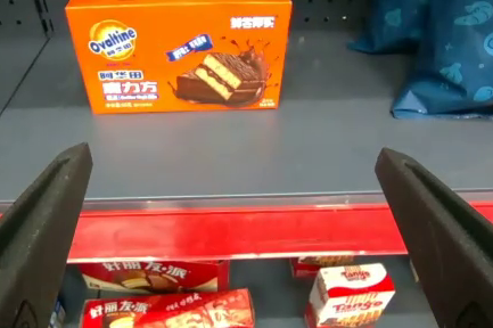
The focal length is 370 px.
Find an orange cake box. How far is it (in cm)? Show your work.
Location: (180, 47)
Edge pixels: (76, 52), (286, 46)
Span in the image = sqrt((286 - 76)**2 + (52 - 46)**2) = 210 px
Real span ~ 17.0 cm
Depth = focal length * real span / span in the image = 370 * 17.0 / 210 = 30.0 cm
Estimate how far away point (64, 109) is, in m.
0.352
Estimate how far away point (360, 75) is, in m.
0.382
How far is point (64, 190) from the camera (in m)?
0.102
